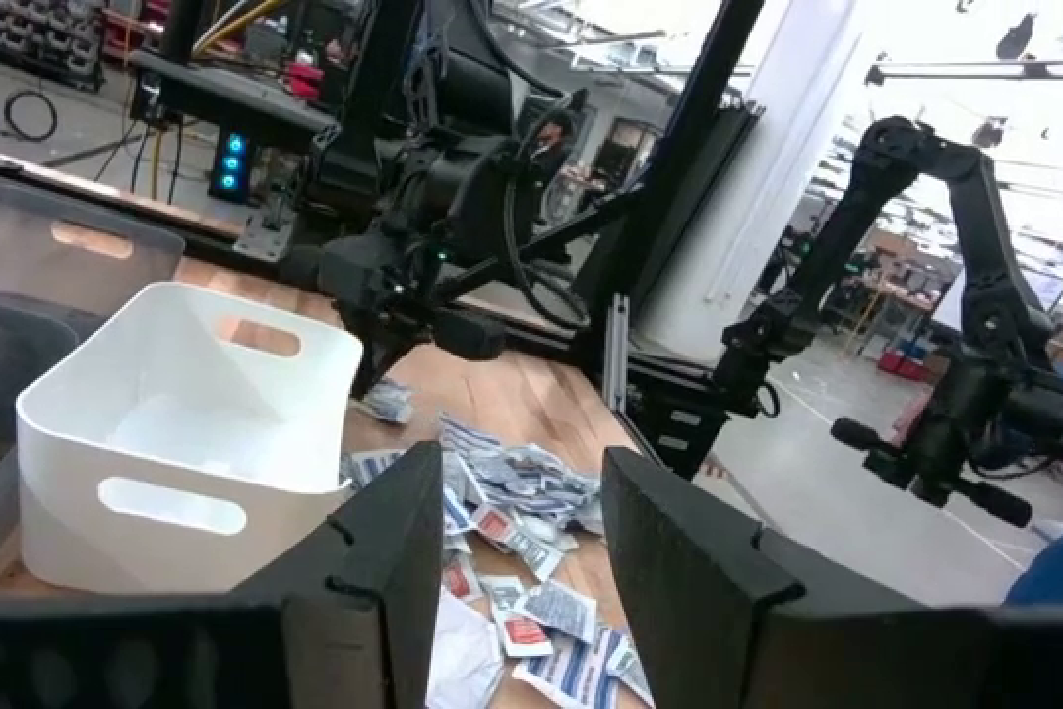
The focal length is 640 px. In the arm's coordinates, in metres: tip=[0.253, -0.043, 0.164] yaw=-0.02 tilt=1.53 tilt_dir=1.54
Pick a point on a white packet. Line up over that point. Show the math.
White packet: at (552, 603)
Where the gripper would land: below the picture
Error right in the picture ≈ 0.107 m
Error up in the picture ≈ 0.199 m
Picture right, in the arm's axes = (cos(yaw), sin(yaw)) = (cos(-0.02), sin(-0.02)) = (1.000, -0.020)
Picture up, in the arm's axes = (-sin(yaw), cos(yaw)) = (0.020, 1.000)
Move = error right × picture right + error up × picture up = 0.107 × (1.000, -0.020) + 0.199 × (0.020, 1.000) = (0.111, 0.197) m
Target = tip + move = (0.253, -0.043) + (0.111, 0.197) = (0.364, 0.154) m
Distance to move = √(0.111² + 0.197²) = 0.226 m
Lined up before moving (within 0.02 m)? 0.226 ≥ 0.02, so no
